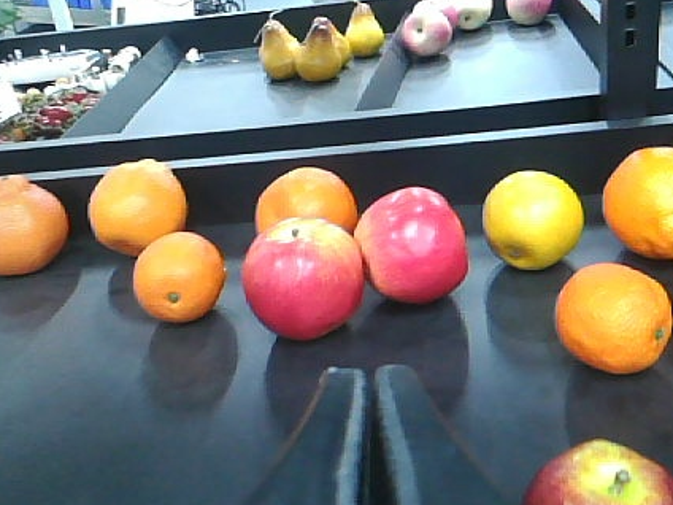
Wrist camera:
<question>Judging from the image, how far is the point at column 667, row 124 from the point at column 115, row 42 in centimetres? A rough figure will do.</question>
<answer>119</answer>
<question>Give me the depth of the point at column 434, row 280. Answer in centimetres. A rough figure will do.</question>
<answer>61</answer>
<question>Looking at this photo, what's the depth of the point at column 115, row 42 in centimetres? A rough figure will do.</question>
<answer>161</answer>
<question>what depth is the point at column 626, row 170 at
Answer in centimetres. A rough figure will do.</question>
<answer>65</answer>
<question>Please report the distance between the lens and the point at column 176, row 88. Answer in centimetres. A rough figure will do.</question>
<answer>140</answer>
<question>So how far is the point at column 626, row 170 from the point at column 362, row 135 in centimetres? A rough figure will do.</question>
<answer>34</answer>
